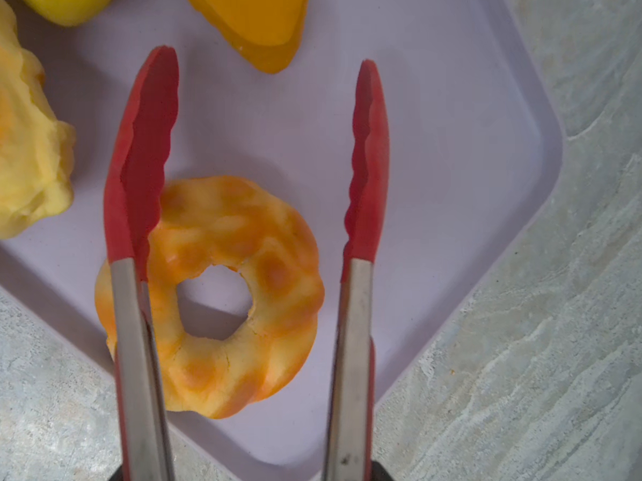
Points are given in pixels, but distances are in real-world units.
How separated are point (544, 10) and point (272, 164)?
19.4cm

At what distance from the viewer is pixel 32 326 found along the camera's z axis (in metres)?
0.137

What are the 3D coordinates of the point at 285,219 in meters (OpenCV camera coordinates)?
(-0.018, -0.008, 0.162)

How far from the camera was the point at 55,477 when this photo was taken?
14.4cm

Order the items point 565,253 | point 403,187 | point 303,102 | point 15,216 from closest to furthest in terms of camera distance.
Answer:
point 15,216 → point 303,102 → point 403,187 → point 565,253

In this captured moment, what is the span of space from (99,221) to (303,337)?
4.15 inches

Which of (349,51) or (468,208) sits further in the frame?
(468,208)

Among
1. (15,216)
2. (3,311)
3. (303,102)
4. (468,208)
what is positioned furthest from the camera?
(468,208)

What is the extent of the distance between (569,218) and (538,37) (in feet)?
0.367

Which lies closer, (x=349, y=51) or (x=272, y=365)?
(x=272, y=365)

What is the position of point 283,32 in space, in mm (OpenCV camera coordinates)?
(-17, -75, 148)

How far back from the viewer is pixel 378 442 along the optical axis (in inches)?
9.15

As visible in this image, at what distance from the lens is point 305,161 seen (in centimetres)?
18.9

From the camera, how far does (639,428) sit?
0.361 metres

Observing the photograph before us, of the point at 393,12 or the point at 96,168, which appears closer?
the point at 96,168

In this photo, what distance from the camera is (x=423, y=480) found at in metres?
0.253

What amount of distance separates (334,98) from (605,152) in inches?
8.34

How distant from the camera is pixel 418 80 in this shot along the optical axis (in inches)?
8.56

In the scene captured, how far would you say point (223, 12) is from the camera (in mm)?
139

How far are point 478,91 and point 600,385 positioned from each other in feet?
0.806

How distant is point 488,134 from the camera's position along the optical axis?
245mm

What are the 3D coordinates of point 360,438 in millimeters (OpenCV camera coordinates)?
(8, 42, 81)

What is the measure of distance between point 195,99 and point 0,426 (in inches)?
6.51
